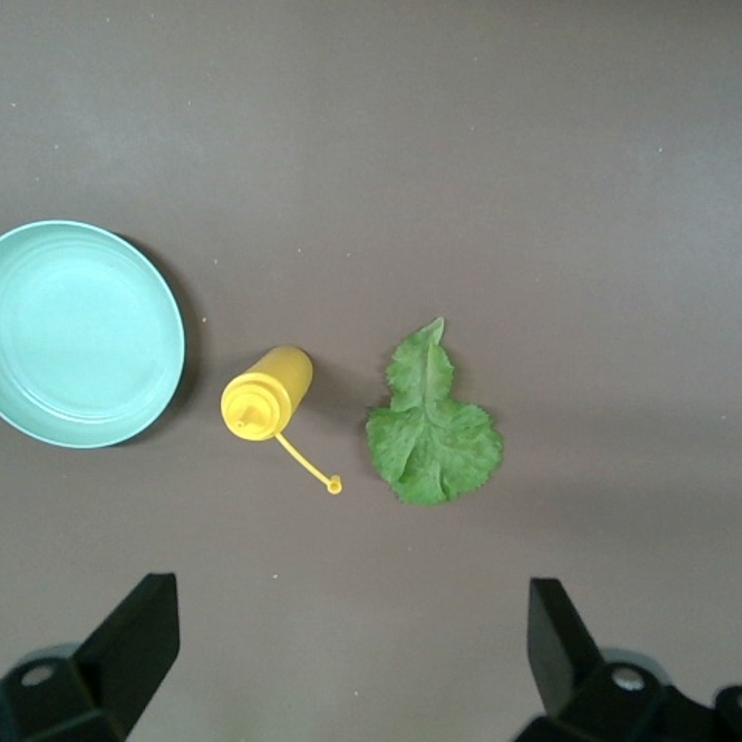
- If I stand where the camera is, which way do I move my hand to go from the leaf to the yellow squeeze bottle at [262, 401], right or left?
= left
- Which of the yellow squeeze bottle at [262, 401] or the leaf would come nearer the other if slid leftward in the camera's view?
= the leaf
